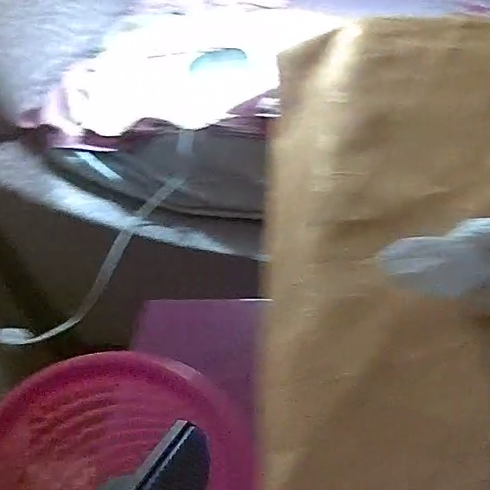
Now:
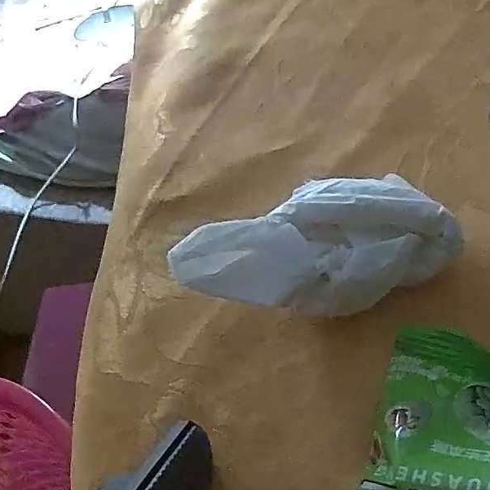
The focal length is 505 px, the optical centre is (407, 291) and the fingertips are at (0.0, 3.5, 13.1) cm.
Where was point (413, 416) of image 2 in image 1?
out of view
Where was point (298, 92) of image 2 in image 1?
[445, 149]
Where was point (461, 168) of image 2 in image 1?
out of view
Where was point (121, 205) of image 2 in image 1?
[302, 222]
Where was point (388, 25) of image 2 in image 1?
out of view
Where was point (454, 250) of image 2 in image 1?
out of view
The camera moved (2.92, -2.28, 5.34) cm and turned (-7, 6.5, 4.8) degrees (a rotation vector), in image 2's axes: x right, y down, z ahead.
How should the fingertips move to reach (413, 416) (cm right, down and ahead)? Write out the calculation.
Same point in image 1: out of view, so can't triangulate
Depth by eye ≈ 11.2 cm
Right of the camera = (x − centre x) × depth ÷ focal length = (413 − 407) × 11.2 ÷ 505 = 0.1 cm
Down from the camera = (y − centre y) × depth ÷ focal length = (416 − 291) × 11.2 ÷ 505 = 2.8 cm
From the fingertips = (right, down, depth) − fingertips = (0.1, 2.8, 11.2) − (0.0, 3.5, 13.1) = (0.1, -0.7, -1.9) cm
Would the fingertips close on that exact spot? maybe
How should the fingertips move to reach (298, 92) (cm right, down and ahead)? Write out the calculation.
Same point in image 1: (445, 149)
Lens distortion: too large to triangulate
Depth by eye ≈ 19.4 cm
Right of the camera ≈ -4.5 cm
Down from the camera ≈ -8.2 cm
From the fingertips = (right, down, depth) − fingertips = (-4.5, -8.2, 19.4) − (0.0, 3.5, 13.1) = (-4.5, -11.7, 6.3) cm
Would the fingertips close on that exact spot? no
